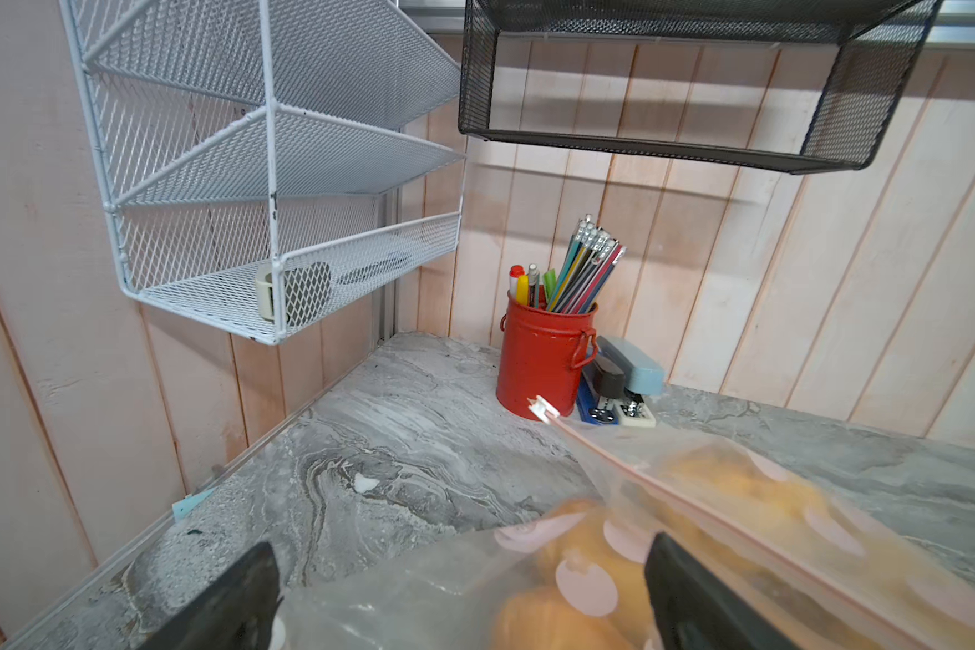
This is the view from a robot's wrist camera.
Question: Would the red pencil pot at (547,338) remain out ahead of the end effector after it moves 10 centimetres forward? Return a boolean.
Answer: true

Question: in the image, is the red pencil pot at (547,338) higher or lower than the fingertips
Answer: higher

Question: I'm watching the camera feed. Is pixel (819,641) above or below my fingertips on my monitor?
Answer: below

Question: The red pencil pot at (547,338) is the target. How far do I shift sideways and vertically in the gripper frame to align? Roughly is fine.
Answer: right: 0.08 metres; down: 0.07 metres

